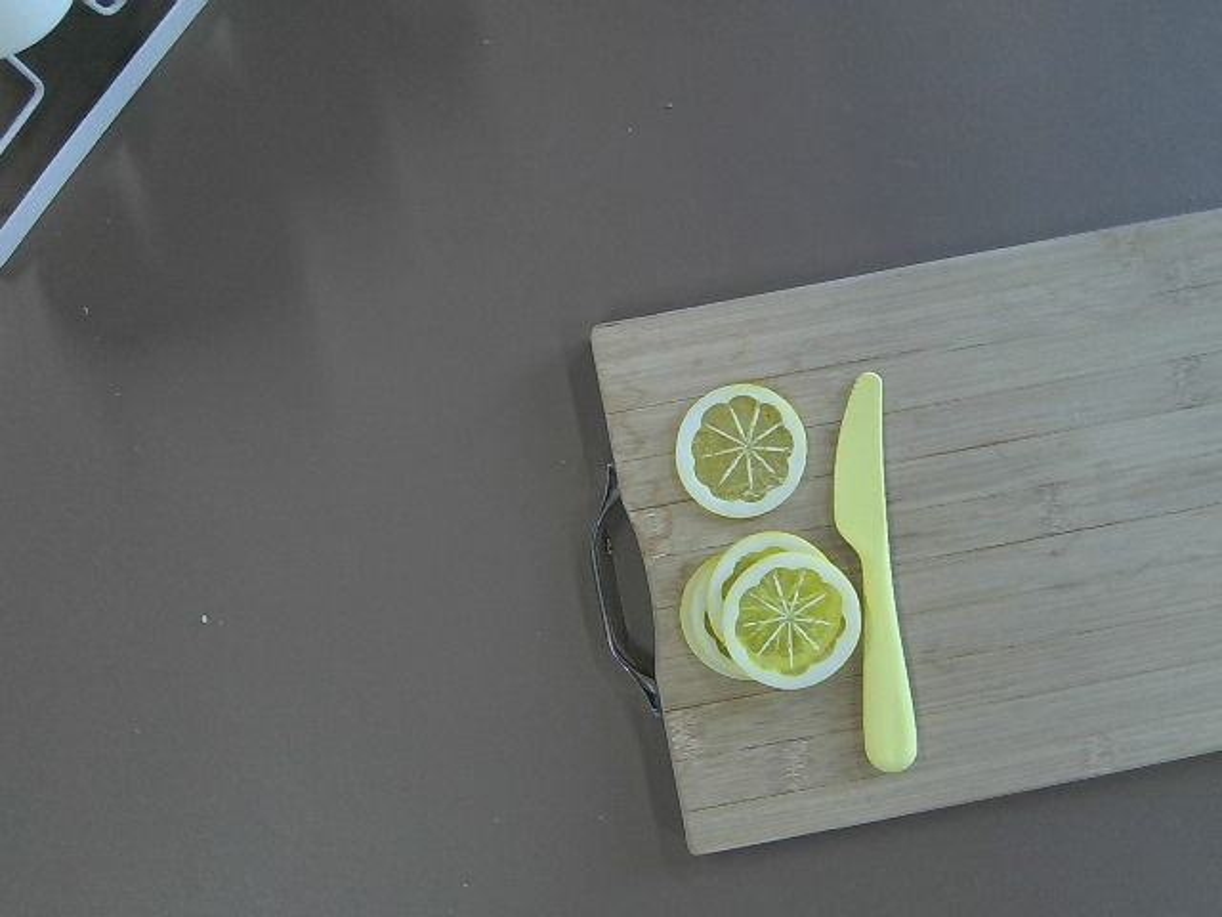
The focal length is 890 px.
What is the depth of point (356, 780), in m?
0.40
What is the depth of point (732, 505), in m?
0.39
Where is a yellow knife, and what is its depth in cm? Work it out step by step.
Position in the image: (888, 725)
Edges: (852, 389), (889, 770)
Size in the image = sqrt((889 - 852)^2 + (770 - 389)^2) = 383 px
Actual size: about 16.5 cm
Depth = focal length * actual size / size in the image = 890 * 16.5 / 383 = 38.3 cm
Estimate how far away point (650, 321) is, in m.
0.40
